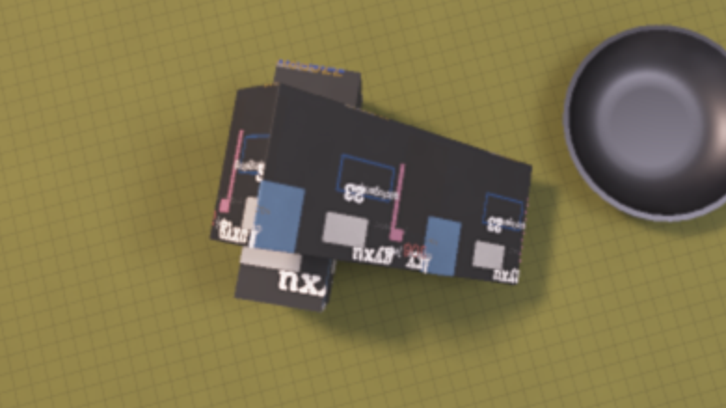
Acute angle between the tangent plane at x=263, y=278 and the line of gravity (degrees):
90
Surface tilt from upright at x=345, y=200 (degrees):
50
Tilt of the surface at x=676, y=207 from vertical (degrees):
44
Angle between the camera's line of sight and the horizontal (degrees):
86
